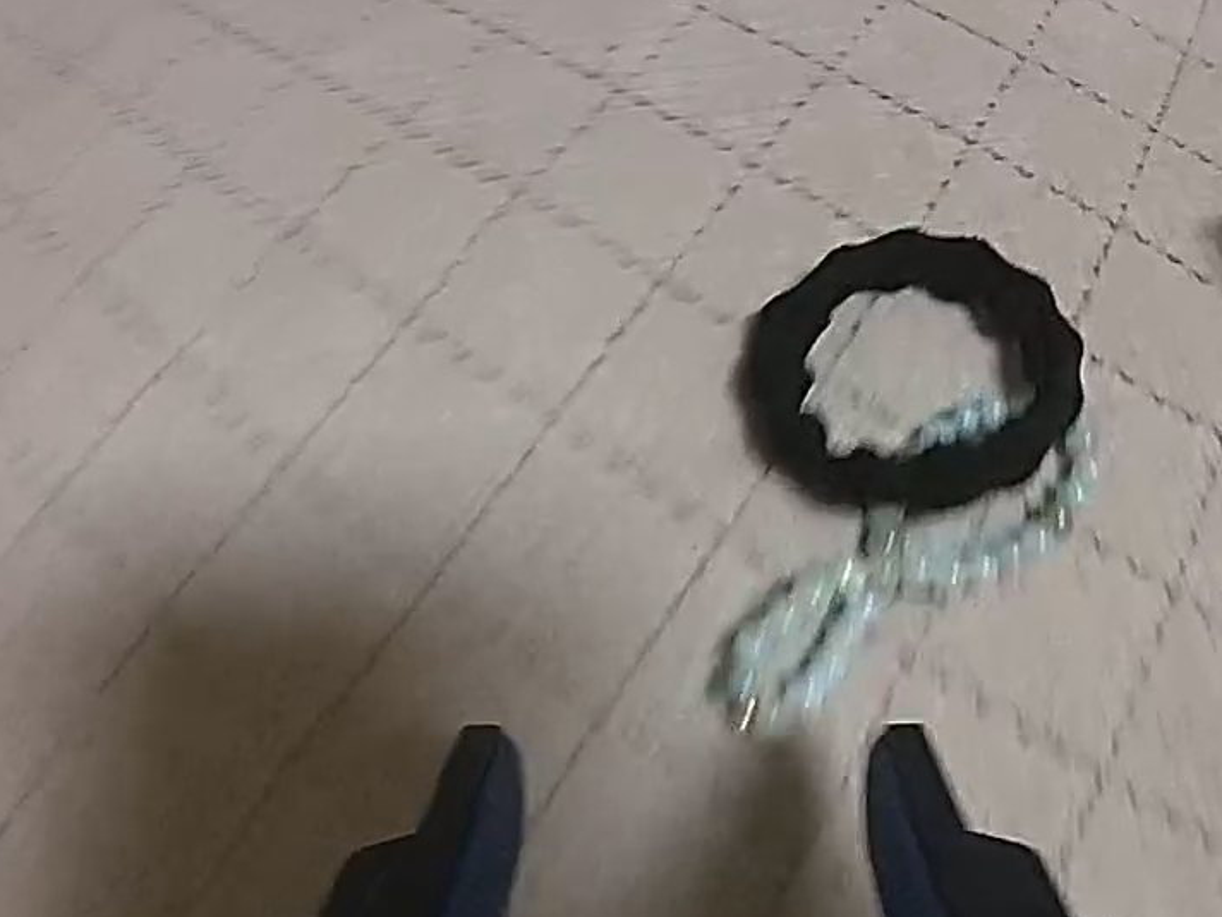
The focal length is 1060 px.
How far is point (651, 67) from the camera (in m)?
0.21
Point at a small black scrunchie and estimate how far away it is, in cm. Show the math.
Position in the image: (1013, 306)
Opposite edges: (742, 370), (1080, 370)
Size in the image = 1080 − 742 = 338 px
Actual size ≈ 5.8 cm
Depth = focal length × actual size / size in the image = 1060 × 5.8 / 338 = 18.2 cm
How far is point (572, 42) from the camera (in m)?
0.22
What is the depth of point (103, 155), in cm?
20.5
